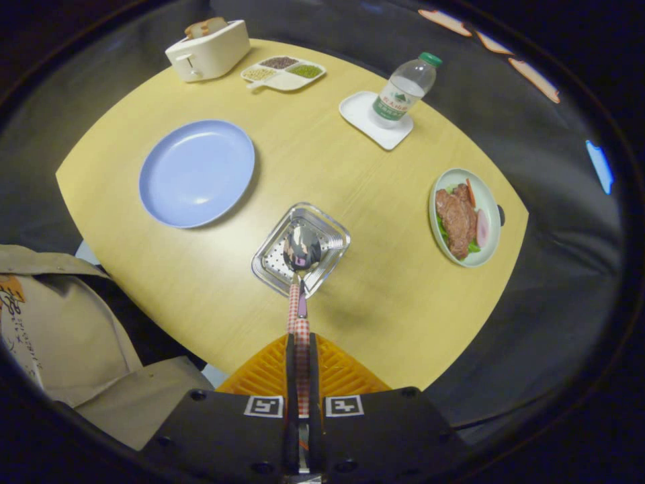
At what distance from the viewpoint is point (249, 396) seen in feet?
0.197

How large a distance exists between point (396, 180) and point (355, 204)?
9.7 cm

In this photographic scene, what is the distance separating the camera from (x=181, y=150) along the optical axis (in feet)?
0.986

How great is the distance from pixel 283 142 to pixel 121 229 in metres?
0.363

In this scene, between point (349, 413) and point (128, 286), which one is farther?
point (128, 286)

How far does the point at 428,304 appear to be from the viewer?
352 mm

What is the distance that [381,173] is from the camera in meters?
0.358

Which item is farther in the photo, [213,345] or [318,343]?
[213,345]

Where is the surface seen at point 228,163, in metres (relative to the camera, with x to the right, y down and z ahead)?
(-0.151, -0.150, 0.315)

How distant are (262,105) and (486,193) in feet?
1.637

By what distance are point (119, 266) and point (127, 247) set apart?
0.170 ft

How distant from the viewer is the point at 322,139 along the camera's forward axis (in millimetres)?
348

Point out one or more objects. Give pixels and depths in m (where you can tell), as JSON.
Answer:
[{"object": "small white square tray", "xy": [363, 122], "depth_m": 0.360}, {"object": "white toaster", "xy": [209, 50]}, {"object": "wire cutlery holder", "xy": [334, 232]}, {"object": "water bottle", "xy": [406, 89]}, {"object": "pale yellow wooden table", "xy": [340, 175], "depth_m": 0.349}, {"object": "empty blue plate", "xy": [197, 173], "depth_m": 0.309}]

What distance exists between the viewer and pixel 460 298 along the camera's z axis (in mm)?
360

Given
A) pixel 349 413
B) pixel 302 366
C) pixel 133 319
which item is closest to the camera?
pixel 349 413

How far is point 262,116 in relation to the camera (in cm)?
33.6

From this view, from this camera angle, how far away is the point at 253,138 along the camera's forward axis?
332mm

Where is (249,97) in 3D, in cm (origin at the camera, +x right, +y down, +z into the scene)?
(-13.8, -33.8, 33.4)
